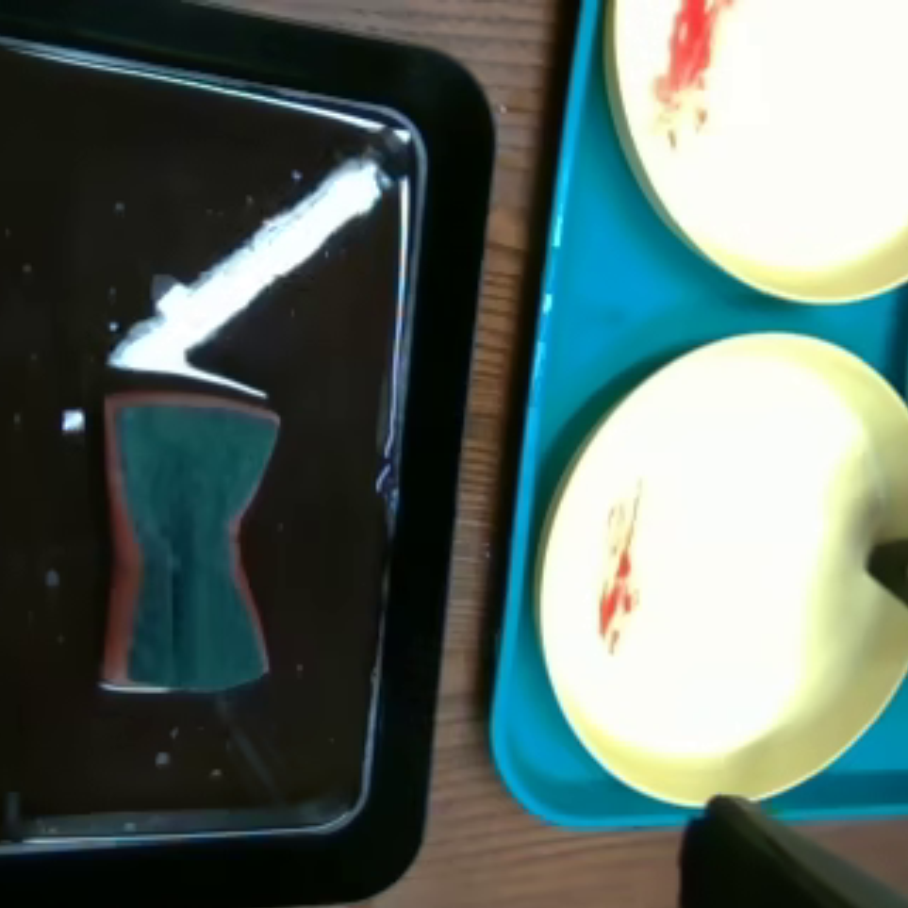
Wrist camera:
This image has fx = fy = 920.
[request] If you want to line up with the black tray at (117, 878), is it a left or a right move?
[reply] left
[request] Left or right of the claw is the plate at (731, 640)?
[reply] right
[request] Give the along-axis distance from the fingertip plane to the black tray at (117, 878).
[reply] 15.6 cm
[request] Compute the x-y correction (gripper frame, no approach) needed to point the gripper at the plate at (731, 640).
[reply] right 17.0 cm, then down 14.0 cm
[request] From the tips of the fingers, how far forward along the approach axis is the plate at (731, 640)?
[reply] 24.4 cm
